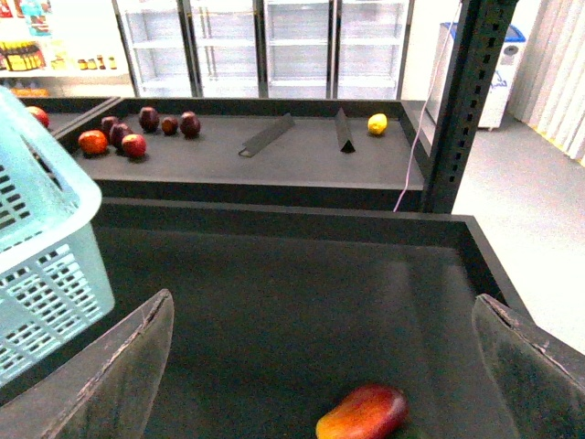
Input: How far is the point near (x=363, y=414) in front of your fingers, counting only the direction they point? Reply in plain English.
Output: 188 millimetres along the approach axis.
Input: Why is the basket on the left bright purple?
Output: The basket on the left is actually a pale green or mint colour, not purple.
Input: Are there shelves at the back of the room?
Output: Yes, there are.
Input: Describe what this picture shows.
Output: A gripper's view of a store-like room shows a dark display bin with a red and orange fruit-like item in it, a pale basket on the left, more produce on a dark surface behind, and shelving at the back.
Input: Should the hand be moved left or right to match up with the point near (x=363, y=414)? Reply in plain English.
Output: From what I can see, right.
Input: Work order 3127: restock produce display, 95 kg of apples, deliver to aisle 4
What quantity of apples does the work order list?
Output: The work order lists 95 kg of apples.
